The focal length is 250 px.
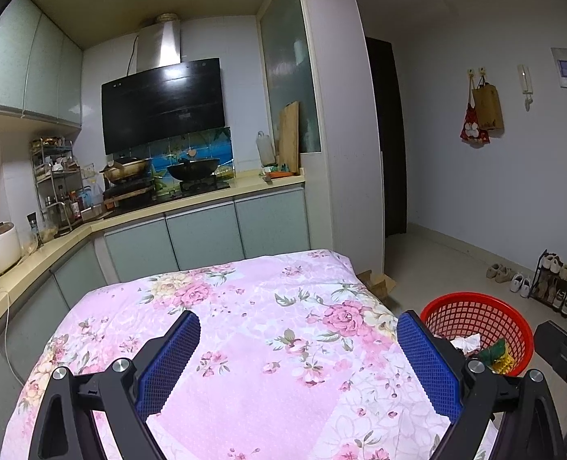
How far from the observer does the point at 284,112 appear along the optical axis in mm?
1376

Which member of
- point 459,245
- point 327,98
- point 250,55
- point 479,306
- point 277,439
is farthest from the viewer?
point 459,245

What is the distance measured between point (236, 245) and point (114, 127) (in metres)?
1.167

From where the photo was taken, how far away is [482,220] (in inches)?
62.02

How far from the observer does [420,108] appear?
6.162 ft

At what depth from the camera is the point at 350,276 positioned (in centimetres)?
46.7

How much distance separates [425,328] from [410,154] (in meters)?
2.555

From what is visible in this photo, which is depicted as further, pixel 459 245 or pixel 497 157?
pixel 459 245

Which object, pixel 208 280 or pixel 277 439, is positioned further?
pixel 208 280

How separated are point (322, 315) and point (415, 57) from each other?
98.18 inches

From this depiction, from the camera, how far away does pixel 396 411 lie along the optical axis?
18.1 cm

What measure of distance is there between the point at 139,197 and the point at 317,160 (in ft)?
3.233

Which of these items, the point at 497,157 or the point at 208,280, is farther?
the point at 497,157

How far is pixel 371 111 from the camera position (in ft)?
3.494

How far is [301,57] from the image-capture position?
1.026 m

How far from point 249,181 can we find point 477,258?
6.284 feet

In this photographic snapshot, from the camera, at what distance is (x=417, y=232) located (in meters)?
2.340

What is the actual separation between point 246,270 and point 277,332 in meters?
0.217

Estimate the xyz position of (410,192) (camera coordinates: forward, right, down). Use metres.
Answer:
(2.342, 1.301, -0.402)

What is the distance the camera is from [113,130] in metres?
1.287

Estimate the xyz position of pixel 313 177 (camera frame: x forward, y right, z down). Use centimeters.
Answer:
(122.2, 14.6, -26.0)

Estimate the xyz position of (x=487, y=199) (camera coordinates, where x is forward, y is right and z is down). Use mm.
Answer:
(1495, 1607, -276)

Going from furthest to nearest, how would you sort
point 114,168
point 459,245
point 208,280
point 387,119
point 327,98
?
point 387,119
point 459,245
point 114,168
point 327,98
point 208,280
